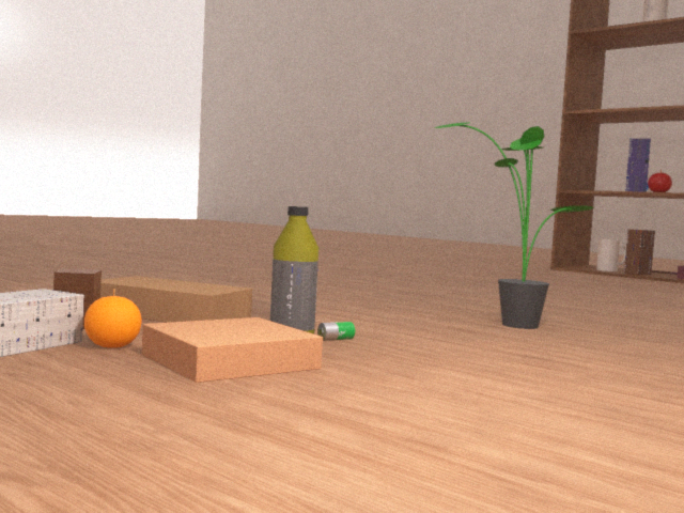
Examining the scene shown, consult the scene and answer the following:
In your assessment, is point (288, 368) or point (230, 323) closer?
point (288, 368)

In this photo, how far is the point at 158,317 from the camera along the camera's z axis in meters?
1.15

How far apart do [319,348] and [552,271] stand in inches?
74.59

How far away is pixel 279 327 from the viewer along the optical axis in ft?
3.05

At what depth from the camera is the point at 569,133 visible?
2.71m

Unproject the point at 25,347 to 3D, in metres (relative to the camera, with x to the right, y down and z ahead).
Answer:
(-0.385, 0.111, 0.878)

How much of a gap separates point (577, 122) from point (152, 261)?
1.64 m

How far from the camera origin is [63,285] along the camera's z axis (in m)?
1.04

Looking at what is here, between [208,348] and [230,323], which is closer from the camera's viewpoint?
[208,348]

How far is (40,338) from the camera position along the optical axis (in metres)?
0.90

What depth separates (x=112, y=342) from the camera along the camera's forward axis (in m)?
0.91

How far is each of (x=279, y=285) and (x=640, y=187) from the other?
191.7cm

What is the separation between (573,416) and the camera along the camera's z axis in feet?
2.44

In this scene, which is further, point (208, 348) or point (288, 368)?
point (288, 368)

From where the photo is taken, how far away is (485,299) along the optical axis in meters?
1.68

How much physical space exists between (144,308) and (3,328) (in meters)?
0.32

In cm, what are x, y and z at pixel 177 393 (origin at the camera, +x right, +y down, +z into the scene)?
(-16.6, 13.9, 73.8)
